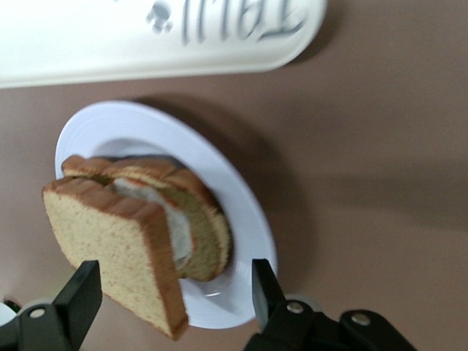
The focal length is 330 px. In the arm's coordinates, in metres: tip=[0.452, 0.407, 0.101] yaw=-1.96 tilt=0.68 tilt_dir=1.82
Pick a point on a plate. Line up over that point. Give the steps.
Plate: pixel (242, 202)
Spot straight below the gripper: (238, 197)
Gap right in the image ~ 0.002 m
Gap up in the image ~ -0.003 m
Image right, in the arm's axes = (cos(yaw), sin(yaw)) = (cos(-1.96), sin(-1.96)) = (-0.379, -0.925)
Image up, in the arm's axes = (-sin(yaw), cos(yaw)) = (0.925, -0.379)
Move = gap right * image right + gap up * image up = 0.002 * (-0.379, -0.925) + (-0.003) * (0.925, -0.379) = (-0.004, -0.001) m
Goal = tip + move = (0.452, 0.407) + (-0.004, -0.001) = (0.448, 0.406) m
Length of the move = sqrt((-0.004)**2 + (-0.001)**2) = 0.004 m
Lined up before moving (within 0.02 m)? 0.004 < 0.02, so yes
